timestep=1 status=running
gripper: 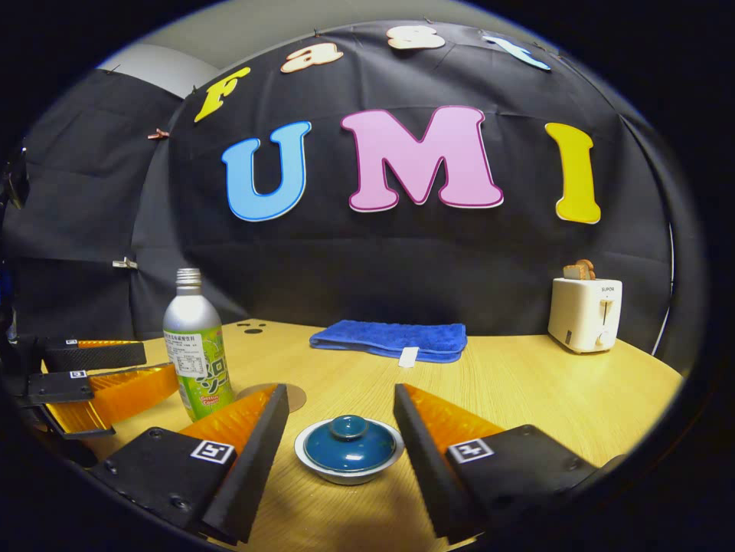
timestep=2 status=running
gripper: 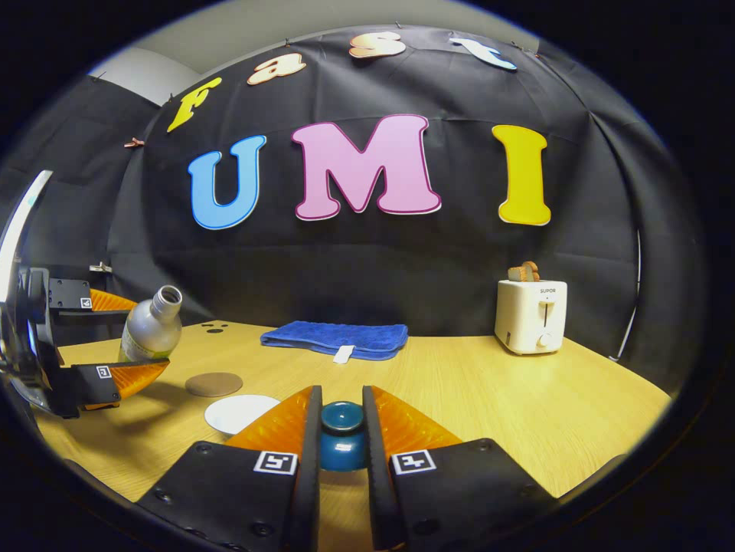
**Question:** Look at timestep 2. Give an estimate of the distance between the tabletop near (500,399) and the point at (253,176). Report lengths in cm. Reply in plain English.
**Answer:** Straight line: 84.4 centimeters.

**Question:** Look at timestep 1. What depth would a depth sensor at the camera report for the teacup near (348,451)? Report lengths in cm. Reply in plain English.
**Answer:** Its depth is about 12.8 centimeters.

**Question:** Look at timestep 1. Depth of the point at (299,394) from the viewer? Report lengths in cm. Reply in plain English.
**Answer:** That's 31.6 centimeters.

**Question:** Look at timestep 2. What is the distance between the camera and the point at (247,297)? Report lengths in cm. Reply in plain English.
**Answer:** Looks like 74.3 centimeters.

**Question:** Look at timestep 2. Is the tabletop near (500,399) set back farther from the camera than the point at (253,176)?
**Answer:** no

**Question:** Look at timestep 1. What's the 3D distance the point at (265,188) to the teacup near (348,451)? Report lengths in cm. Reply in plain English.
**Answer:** Roughly 75.6 centimeters.

